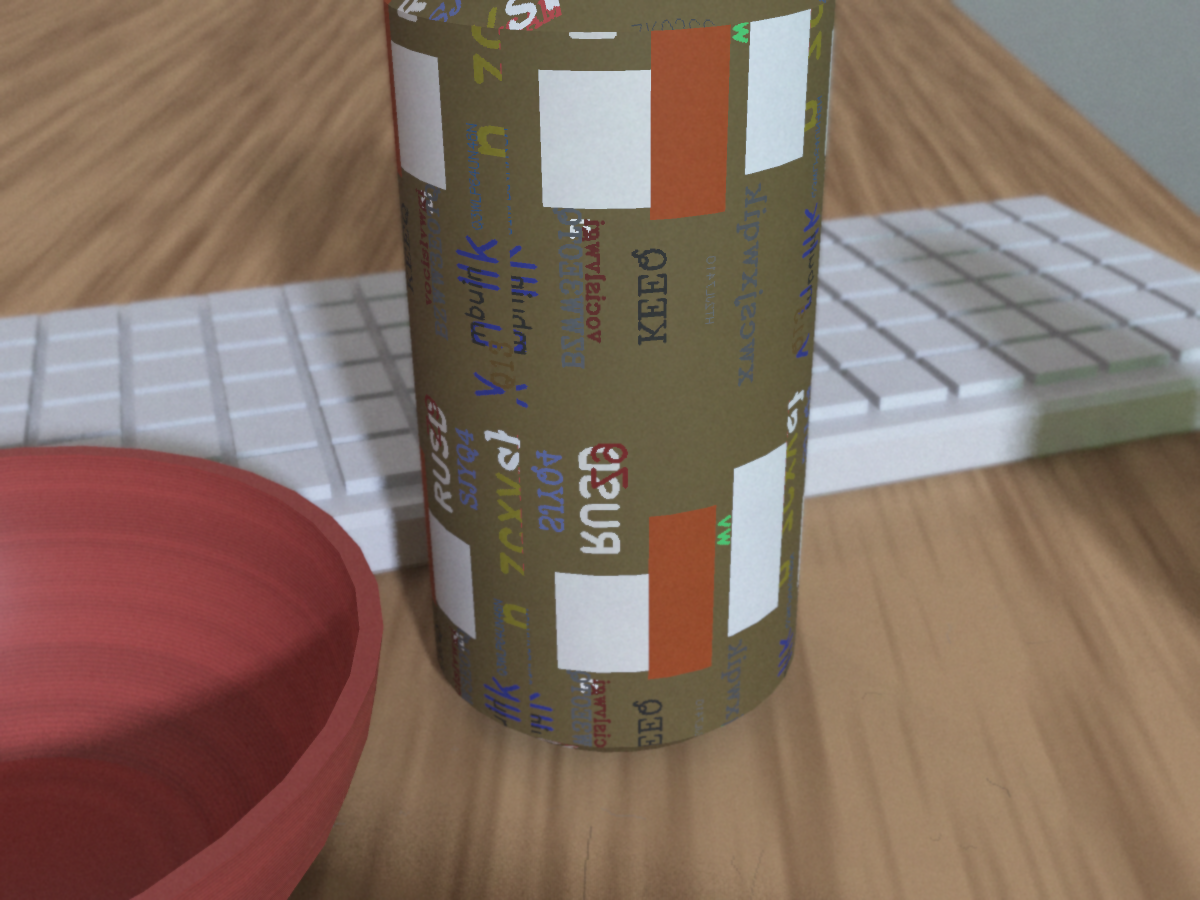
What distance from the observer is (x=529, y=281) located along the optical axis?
0.180m

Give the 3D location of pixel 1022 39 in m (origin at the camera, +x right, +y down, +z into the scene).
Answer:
(0.571, -0.555, 1.880)

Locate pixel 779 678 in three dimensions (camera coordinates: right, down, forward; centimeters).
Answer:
(2.9, 3.7, 22.6)

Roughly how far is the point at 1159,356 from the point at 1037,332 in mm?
27

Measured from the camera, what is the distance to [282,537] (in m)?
0.205

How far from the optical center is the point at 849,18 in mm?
759

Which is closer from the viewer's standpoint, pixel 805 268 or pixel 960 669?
pixel 805 268

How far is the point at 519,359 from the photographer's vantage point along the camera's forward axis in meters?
0.186

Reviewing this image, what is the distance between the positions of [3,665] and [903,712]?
5.70 inches

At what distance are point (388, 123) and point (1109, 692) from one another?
0.418 m

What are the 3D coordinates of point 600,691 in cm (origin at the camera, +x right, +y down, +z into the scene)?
(0.0, 3.6, 20.9)

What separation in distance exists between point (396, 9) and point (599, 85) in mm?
31

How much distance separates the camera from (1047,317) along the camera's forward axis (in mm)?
335

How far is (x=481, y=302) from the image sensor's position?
0.185 metres

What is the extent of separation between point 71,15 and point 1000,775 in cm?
74.7

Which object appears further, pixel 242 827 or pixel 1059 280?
pixel 1059 280

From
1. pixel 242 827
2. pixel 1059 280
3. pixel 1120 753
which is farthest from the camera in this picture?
pixel 1059 280

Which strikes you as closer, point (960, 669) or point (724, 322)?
point (724, 322)

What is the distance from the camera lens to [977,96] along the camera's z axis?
1.968ft

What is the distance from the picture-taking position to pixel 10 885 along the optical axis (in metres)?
0.192

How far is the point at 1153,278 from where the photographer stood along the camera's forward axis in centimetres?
35.7

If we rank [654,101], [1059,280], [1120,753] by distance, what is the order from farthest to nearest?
[1059,280], [1120,753], [654,101]

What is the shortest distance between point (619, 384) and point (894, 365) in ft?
0.465
